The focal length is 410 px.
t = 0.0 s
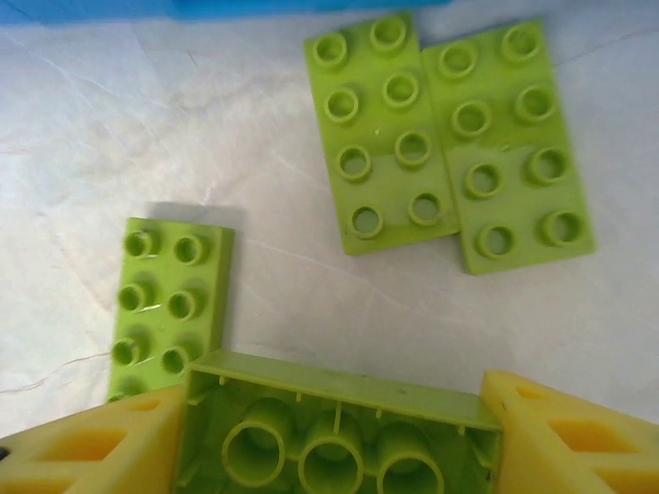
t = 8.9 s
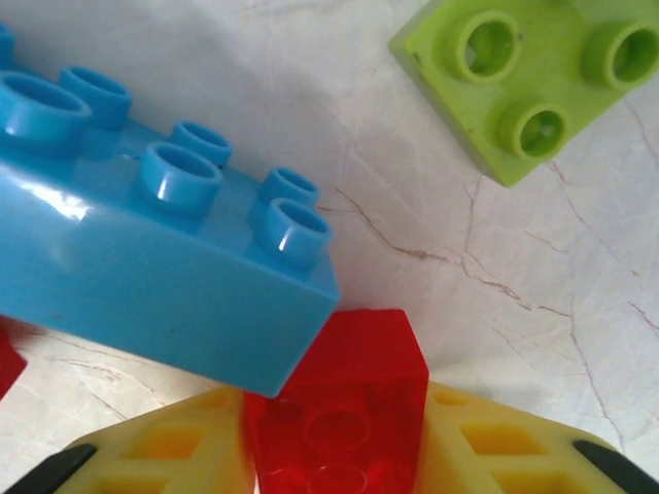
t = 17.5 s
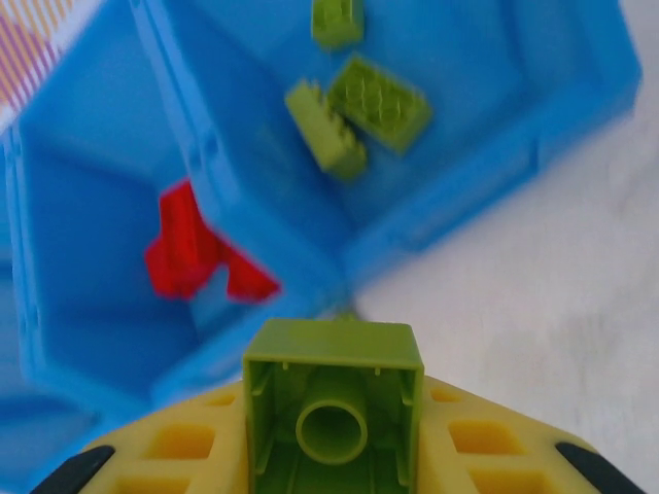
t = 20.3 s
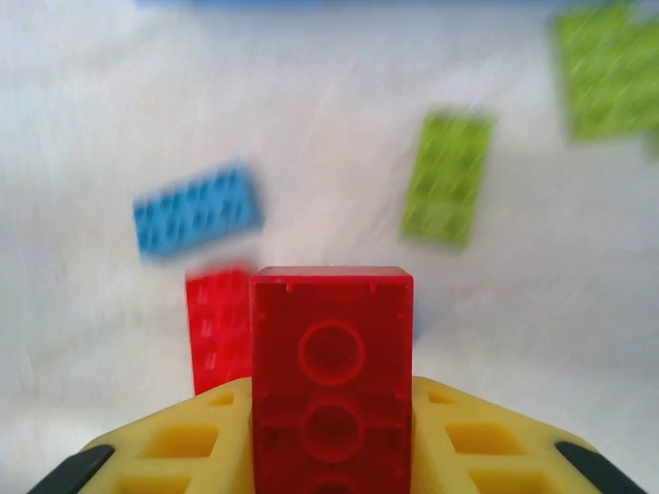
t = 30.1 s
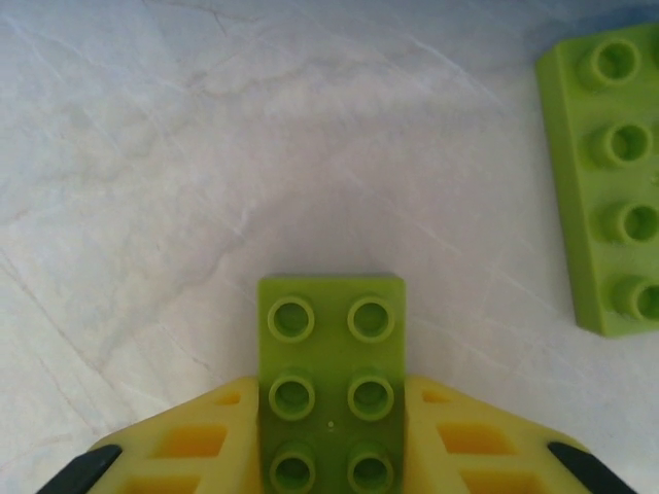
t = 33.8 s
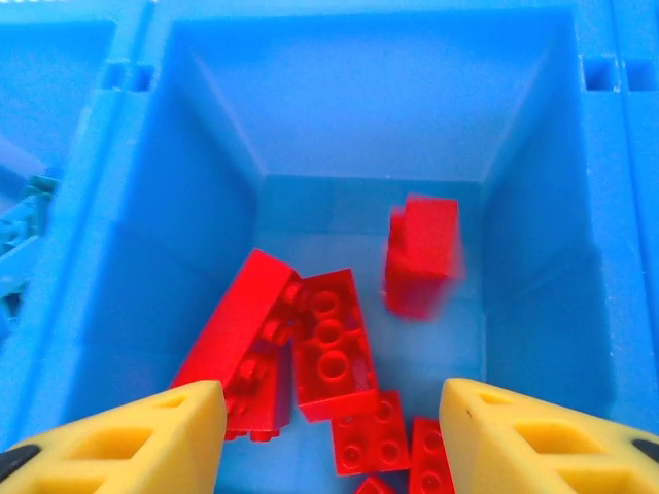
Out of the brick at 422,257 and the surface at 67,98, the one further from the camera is the surface at 67,98.
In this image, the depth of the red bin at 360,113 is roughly 6.9 inches.
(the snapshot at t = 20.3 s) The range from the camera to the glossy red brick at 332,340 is 2.9 inches.
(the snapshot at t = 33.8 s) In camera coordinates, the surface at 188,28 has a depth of 5.7 inches.
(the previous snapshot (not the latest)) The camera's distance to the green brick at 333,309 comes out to 3.3 inches.
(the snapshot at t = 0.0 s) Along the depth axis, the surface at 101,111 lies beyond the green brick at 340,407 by 2.2 inches.
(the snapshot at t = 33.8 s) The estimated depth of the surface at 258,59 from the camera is 6.0 inches.
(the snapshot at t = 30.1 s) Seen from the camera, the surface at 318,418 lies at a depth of 3.3 inches.
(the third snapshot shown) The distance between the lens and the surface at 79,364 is 9.0 inches.
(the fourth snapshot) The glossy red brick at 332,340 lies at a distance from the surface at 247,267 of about 5.8 inches.
